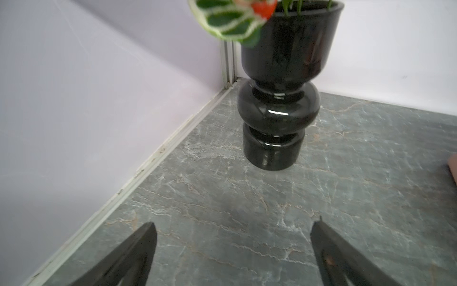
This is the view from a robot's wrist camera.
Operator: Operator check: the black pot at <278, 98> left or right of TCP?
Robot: right
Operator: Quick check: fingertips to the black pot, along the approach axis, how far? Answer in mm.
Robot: 123
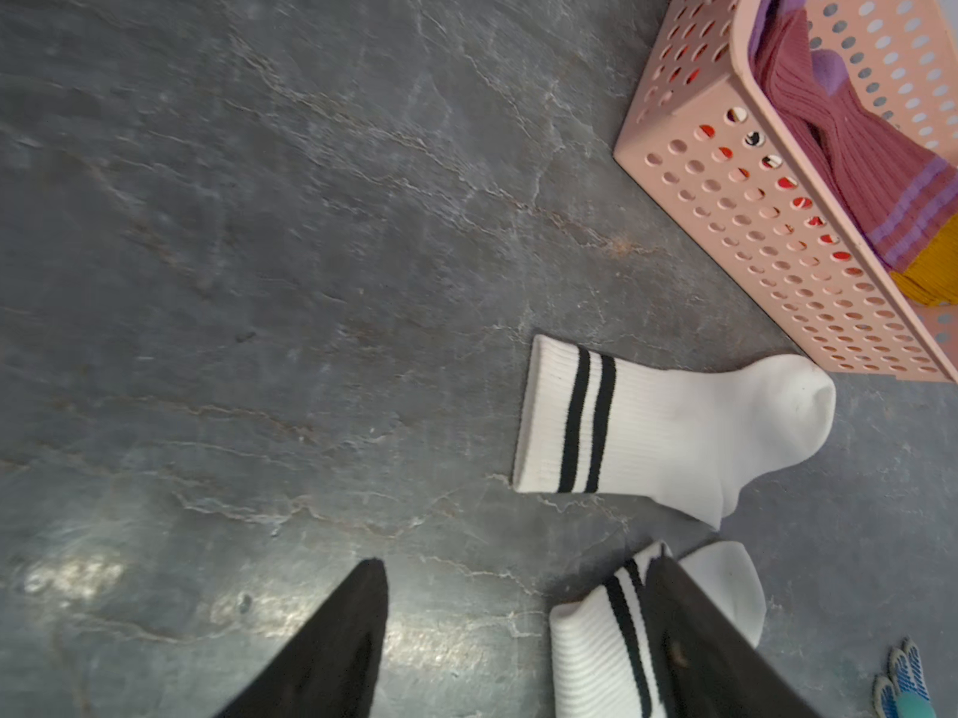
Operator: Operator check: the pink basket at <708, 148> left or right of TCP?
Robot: right
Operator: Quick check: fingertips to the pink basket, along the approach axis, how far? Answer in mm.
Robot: 155
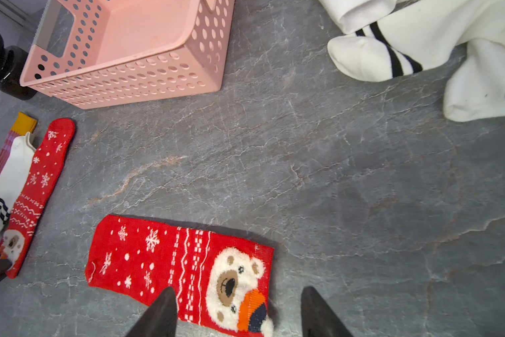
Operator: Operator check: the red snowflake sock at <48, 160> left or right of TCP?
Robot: left
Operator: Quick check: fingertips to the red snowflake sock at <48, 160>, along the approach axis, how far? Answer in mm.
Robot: 280
